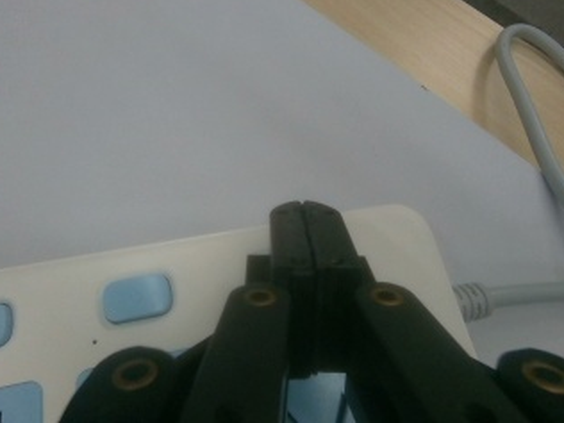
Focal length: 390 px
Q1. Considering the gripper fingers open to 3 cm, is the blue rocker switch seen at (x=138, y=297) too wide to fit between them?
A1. No.

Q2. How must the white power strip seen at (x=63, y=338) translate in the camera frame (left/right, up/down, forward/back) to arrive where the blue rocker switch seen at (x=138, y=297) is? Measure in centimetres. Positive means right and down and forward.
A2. [+1.9, -1.0, +0.4]

